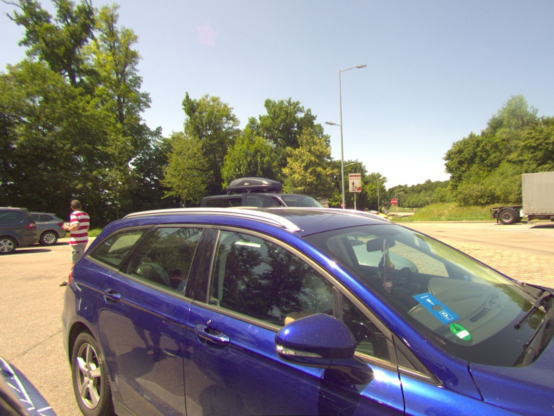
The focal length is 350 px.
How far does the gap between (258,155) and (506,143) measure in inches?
1340

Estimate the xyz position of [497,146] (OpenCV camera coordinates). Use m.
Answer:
(30.65, -8.27, 46.85)

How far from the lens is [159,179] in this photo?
38.0 metres

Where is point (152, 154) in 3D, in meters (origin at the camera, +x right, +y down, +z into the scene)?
(-13.93, -5.82, 39.46)

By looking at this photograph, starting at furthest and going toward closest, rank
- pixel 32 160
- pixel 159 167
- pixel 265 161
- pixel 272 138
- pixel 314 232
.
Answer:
1. pixel 272 138
2. pixel 159 167
3. pixel 265 161
4. pixel 32 160
5. pixel 314 232

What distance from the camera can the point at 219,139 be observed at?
169ft

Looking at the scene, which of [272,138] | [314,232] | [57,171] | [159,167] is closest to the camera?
[314,232]

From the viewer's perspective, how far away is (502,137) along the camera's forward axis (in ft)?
137

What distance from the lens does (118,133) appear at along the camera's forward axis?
32.2m

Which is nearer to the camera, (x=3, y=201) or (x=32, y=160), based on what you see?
(x=3, y=201)

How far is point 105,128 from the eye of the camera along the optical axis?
3049 centimetres

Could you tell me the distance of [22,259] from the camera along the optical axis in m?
11.9

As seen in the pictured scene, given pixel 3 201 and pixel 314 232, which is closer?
pixel 314 232

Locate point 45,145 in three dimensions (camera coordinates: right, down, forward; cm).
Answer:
(-1832, -478, 2810)

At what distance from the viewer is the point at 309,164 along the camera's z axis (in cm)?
2559

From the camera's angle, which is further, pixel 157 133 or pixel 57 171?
pixel 157 133

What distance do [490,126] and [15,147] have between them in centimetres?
5410

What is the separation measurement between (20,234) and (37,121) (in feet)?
55.1

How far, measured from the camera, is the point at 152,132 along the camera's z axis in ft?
144

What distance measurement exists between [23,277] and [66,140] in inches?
935

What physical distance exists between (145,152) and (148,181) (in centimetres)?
446

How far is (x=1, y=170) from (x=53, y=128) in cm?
435

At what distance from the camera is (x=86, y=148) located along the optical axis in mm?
28347
